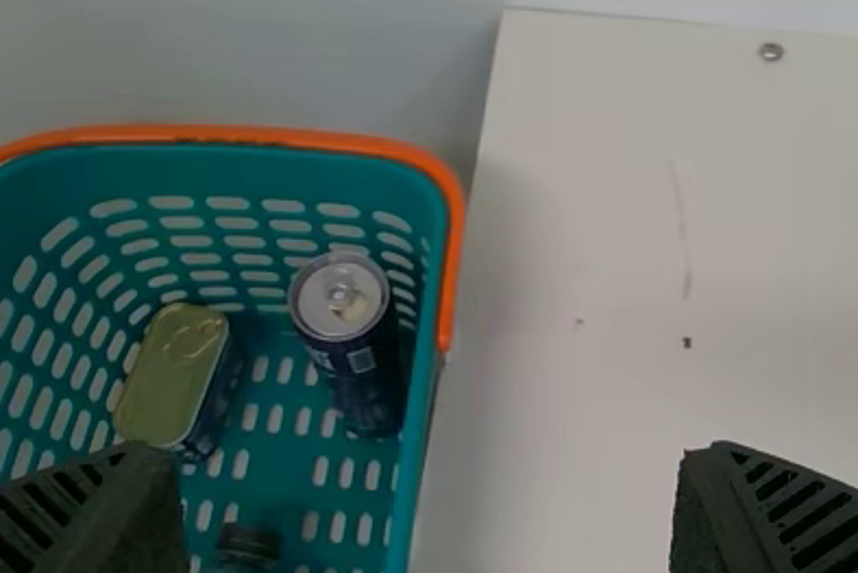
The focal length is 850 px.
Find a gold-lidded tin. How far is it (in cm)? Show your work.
Pixel: (177, 393)
Endpoints: (135, 361), (231, 397)
Apparent size = √((231 − 135)² + (397 − 361)²) = 103 px
True size ≈ 6.6 cm
Distance from the camera = focal length × true size ÷ apparent size = 850 × 6.6 ÷ 103 = 54.5 cm
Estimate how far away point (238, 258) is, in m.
0.55
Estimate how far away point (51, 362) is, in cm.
49.9
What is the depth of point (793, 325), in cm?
45.2
